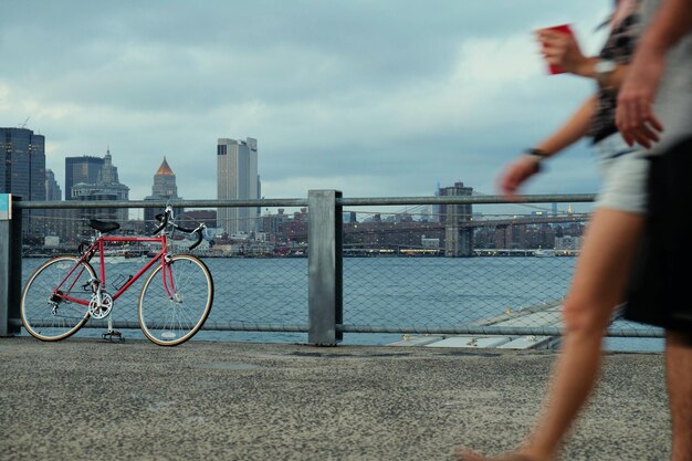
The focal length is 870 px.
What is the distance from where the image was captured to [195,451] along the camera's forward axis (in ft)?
10.2

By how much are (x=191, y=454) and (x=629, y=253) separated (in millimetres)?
1813

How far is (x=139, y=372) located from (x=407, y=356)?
187cm

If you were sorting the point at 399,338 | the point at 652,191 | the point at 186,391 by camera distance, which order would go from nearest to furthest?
the point at 652,191, the point at 186,391, the point at 399,338

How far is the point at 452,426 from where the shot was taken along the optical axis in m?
3.56

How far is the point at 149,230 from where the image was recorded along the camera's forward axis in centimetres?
737

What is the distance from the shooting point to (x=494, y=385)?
4668mm

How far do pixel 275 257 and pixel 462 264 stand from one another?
1.72m

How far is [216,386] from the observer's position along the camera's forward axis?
4.58 m

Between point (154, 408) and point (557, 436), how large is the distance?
245cm

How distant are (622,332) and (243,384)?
3.14m

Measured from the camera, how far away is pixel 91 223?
24.3 feet

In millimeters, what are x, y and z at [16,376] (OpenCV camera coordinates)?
(-1893, 837, 4965)

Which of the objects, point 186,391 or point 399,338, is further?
point 399,338

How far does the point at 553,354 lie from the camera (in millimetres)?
6137

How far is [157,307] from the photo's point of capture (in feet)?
23.1

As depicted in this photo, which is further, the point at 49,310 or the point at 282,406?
the point at 49,310

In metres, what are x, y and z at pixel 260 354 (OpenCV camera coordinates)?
(-0.62, 0.89, 6.25)

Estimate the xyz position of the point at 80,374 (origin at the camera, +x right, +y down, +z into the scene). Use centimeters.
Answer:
(-155, 84, 506)

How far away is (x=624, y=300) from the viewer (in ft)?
6.37

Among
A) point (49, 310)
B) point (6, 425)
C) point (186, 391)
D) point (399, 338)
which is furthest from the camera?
point (399, 338)

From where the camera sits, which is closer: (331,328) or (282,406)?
(282,406)

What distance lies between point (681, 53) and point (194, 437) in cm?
229
